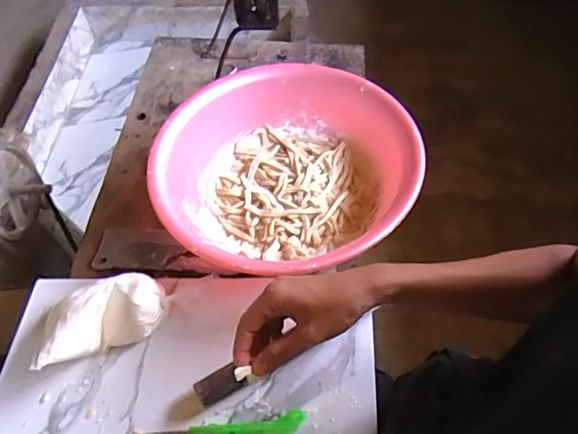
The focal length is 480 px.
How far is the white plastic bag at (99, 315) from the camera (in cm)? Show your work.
Edge pixels: (41, 335), (167, 300)
True span ≈ 17.7 cm
Span in pixels = √((167 − 41)² + (335 − 300)²) = 131 px
Depth = focal length × true span / span in pixels = 480 × 17.7 / 131 = 64.9 cm
